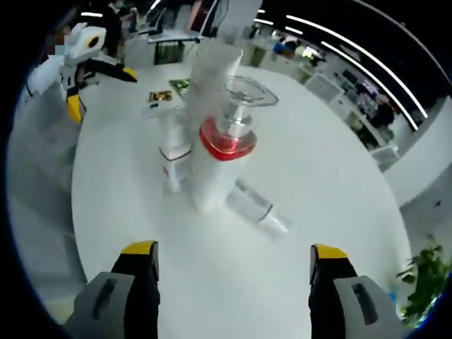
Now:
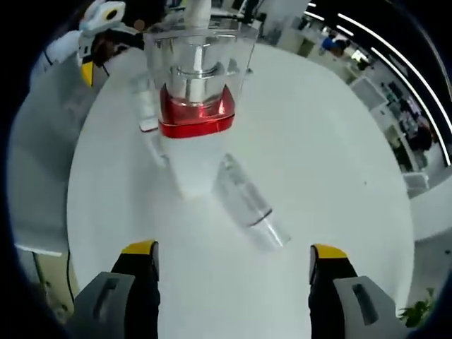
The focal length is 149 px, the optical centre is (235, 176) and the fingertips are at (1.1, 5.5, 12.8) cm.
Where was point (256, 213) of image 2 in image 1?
[261, 210]
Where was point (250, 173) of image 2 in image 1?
[245, 182]
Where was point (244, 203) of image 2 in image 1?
[251, 204]
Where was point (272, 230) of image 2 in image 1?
[276, 221]
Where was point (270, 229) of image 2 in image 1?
[274, 220]
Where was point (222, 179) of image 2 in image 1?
[232, 190]
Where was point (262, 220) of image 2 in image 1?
[266, 215]
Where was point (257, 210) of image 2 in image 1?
[261, 209]
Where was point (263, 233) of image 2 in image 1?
[270, 223]
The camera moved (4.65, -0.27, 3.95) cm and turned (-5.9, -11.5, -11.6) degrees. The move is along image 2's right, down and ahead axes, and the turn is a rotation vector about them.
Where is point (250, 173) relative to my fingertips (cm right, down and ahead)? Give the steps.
In image 1: (245, 182)
Lens distortion: small
With the camera's turn undone = (245, 182) rotated by (5.9, 11.5, 11.6) degrees = (276, 172)
Parallax in x = 276 − 250 = 26 px
Pixels from centre = 276 − 235 = 41 px
Depth = (focal length × move right − pixels from centre × move ahead) / parallax = (149 × 4.65 − 41 × 3.95) / 26 = (692.85 − 161.95) / 26 = 530.9 / 26 = 20.4 cm
Right of the camera = (x − centre x) × depth / focal length = (250 − 235) × 20.4 / 149 = 2.1 cm
Down from the camera = (y − centre y) × depth / focal length = (173 − 176) × 20.4 / 149 = -0.4 cm
From the fingertips = (right, down, depth) − fingertips = (2.1, -0.4, 20.4) − (1.1, 5.5, 12.8) = (1.0, -5.9, 7.6) cm
If I closed now, would that point be between the fingertips? no
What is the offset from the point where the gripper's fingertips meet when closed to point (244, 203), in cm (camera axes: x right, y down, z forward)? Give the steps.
In image 1: (251, 204)
Lens distortion: small
With the camera's turn undone = (251, 204) rotated by (5.9, 11.5, 11.6) degrees = (277, 195)
Parallax in x = 277 − 244 = 33 px
Pixels from centre = 277 − 235 = 42 px
Depth = (focal length × move right − pixels from centre × move ahead) / parallax = (149 × 4.65 − 42 × 3.95) / 33 = (692.85 − 165.9) / 33 = 526.95 / 33 = 16.0 cm
Right of the camera = (x − centre x) × depth / focal length = (244 − 235) × 16.0 / 149 = 1.0 cm
Down from the camera = (y − centre y) × depth / focal length = (203 − 176) × 16.0 / 149 = 2.9 cm
From the fingertips = (right, down, depth) − fingertips = (1.0, 2.9, 16.0) − (1.1, 5.5, 12.8) = (-0.1, -2.6, 3.2) cm
If I closed now, would that point be between the fingertips? no
